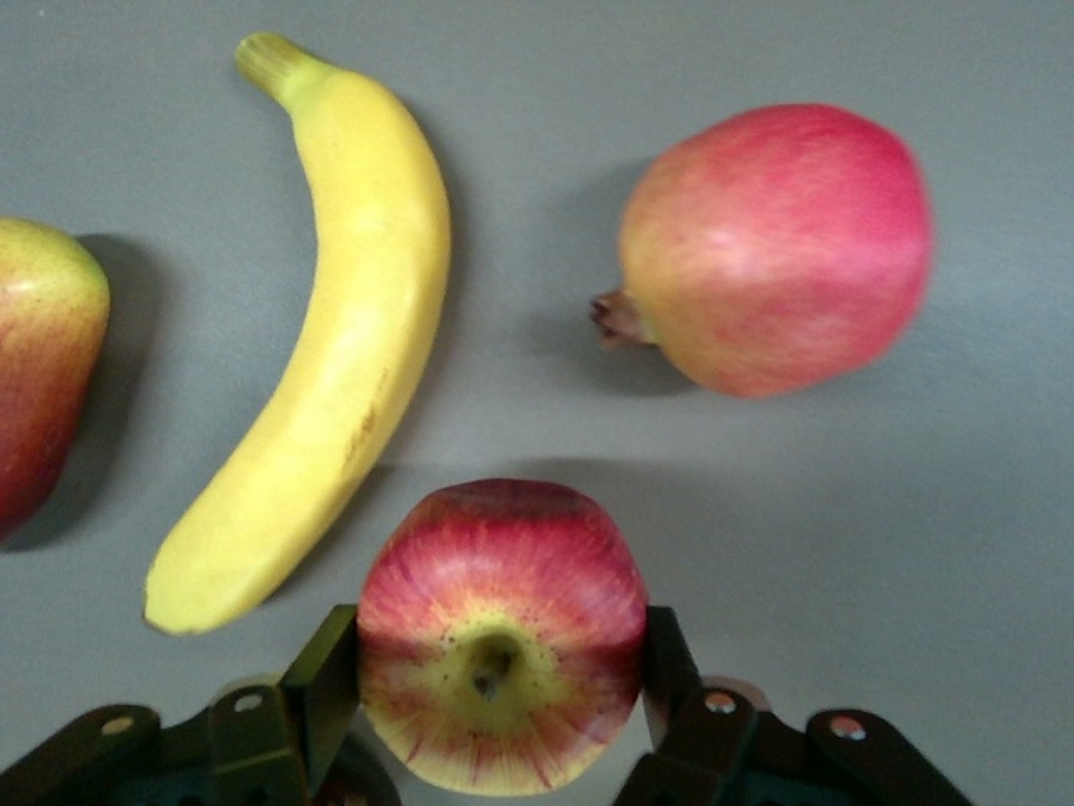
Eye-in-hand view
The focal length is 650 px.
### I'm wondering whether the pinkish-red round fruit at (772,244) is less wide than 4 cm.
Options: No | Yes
No

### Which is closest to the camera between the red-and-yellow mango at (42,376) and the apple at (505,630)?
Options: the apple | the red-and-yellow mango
the apple

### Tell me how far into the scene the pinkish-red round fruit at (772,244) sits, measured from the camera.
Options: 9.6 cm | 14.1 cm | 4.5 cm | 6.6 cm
14.1 cm

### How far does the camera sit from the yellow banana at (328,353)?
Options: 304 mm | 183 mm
183 mm

